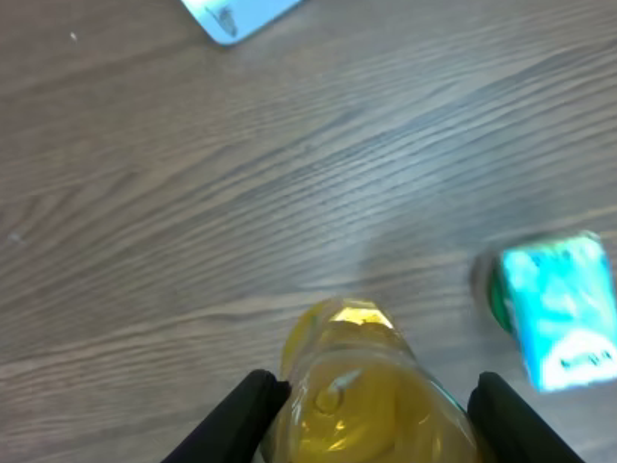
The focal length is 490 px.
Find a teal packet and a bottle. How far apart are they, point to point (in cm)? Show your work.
Teal packet: at (554, 273), depth ≈ 25.5 cm
Bottle: at (368, 438), depth ≈ 7.5 cm
Difference across the image ≈ 9.5 cm
Depth difference = 25.5 - 7.5 = 18.0 cm
Distance = √(difference across the image² + depth difference²) = √(9.5² + 18.0²) = 20.4 cm
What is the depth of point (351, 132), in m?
0.38
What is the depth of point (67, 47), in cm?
39.2
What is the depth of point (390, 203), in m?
0.37
